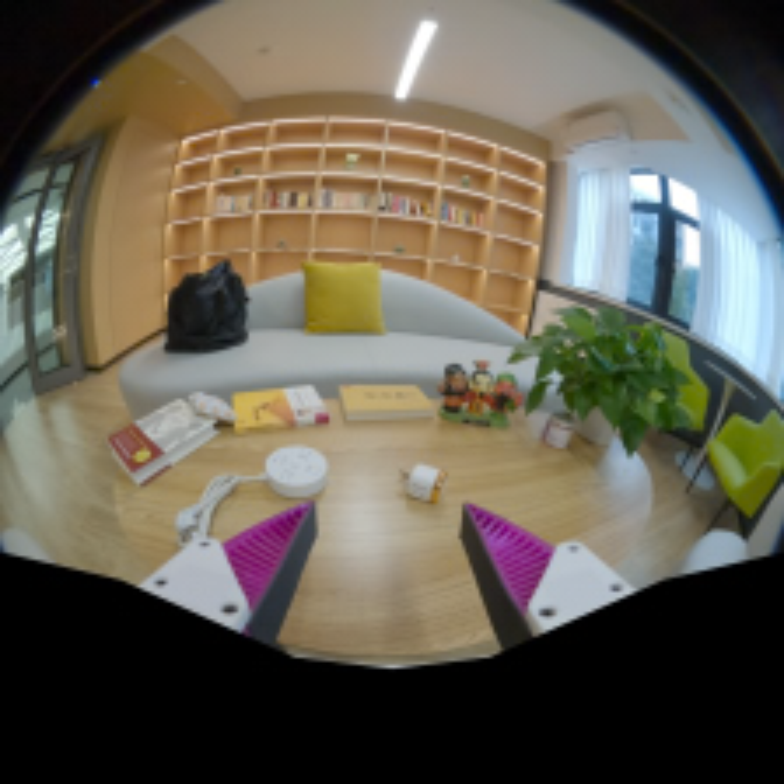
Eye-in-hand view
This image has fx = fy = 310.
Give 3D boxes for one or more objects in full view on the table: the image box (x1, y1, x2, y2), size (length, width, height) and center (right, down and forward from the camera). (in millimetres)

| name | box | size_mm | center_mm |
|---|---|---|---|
| white round power strip | [266, 444, 329, 497] | [97, 92, 30] | [-148, 125, 453] |

